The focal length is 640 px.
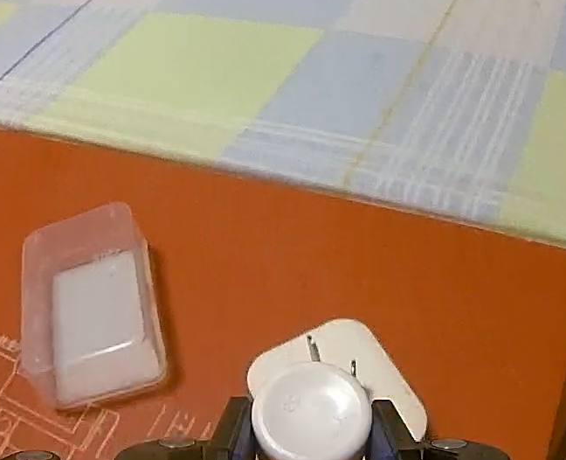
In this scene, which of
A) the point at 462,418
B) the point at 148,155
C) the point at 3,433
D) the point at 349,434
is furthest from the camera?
the point at 148,155

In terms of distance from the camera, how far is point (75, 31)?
479 millimetres

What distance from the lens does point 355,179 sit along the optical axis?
325mm

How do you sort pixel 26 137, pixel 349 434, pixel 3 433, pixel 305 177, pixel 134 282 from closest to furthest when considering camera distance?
pixel 349 434 < pixel 3 433 < pixel 134 282 < pixel 305 177 < pixel 26 137

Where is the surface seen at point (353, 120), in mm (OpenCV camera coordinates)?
(38, -60, 356)

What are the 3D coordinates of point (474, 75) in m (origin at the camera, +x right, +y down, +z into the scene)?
(0.112, -0.091, 0.367)

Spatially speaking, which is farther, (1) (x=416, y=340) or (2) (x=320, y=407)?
(1) (x=416, y=340)

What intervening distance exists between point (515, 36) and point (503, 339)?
224mm

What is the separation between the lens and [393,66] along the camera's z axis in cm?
38.4

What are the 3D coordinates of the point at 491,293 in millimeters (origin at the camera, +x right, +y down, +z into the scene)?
(89, 27, 269)

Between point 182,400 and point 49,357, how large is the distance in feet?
0.21

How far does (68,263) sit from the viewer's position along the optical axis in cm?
31.1

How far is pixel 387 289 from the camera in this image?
0.914 feet

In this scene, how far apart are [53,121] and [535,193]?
0.962 feet

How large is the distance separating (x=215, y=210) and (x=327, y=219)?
58 millimetres

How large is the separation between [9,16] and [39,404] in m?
0.40

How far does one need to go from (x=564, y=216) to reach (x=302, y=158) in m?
0.14

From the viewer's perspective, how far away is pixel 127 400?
0.26 m

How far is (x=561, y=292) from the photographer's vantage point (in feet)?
0.86

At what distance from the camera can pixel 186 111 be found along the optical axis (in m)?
0.39

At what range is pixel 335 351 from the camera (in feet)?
0.76

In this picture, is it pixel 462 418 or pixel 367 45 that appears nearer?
pixel 462 418

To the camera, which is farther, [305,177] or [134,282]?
[305,177]
